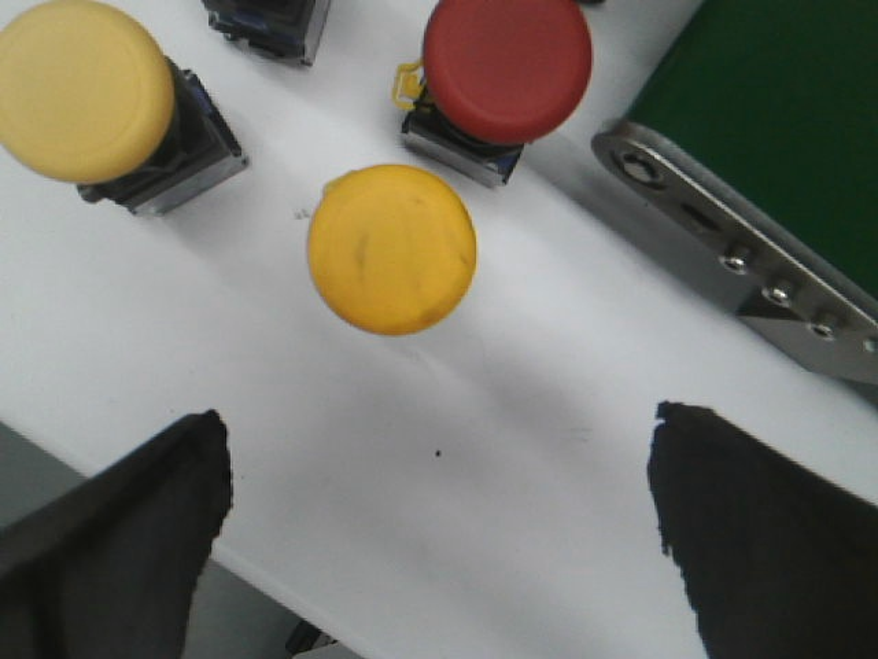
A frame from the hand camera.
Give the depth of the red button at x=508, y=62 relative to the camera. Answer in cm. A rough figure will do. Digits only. 15
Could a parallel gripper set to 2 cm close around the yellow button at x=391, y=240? No
